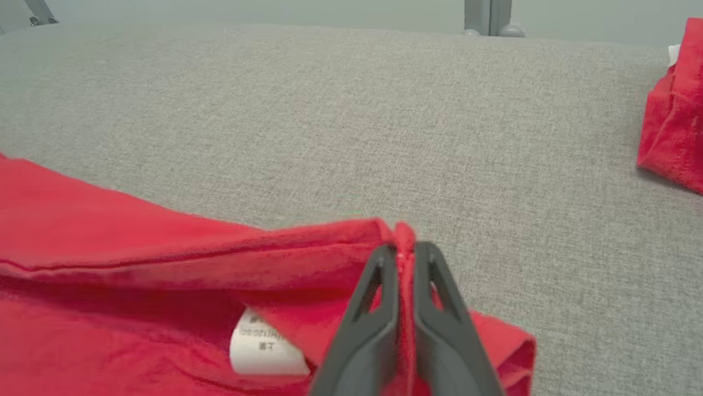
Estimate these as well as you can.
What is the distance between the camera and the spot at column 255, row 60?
373 millimeters

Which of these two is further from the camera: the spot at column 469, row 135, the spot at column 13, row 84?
the spot at column 13, row 84

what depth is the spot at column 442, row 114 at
271 millimeters

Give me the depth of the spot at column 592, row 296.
166 millimeters

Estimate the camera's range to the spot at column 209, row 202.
245 millimeters

